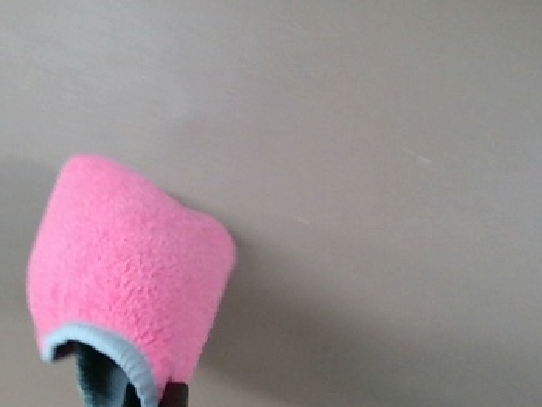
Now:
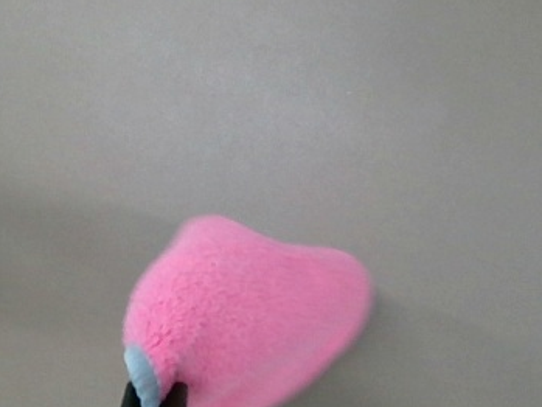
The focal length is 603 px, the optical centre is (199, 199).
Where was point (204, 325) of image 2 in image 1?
moved
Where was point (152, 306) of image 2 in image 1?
moved
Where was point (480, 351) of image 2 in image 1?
[241, 358]
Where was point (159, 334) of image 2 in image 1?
moved
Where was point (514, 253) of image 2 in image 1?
[262, 257]
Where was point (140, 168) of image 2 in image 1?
out of view
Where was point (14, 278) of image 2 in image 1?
out of view
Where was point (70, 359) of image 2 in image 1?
out of view
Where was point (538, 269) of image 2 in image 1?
[286, 269]
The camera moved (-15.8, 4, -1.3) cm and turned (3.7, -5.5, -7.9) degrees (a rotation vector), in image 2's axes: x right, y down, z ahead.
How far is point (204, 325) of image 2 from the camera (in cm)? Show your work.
Match in image 1: it moved, so can't triangulate
Depth by eye ≈ 17.1 cm
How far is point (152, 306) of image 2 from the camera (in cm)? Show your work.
Match in image 1: it moved, so can't triangulate
Depth by eye ≈ 17.6 cm
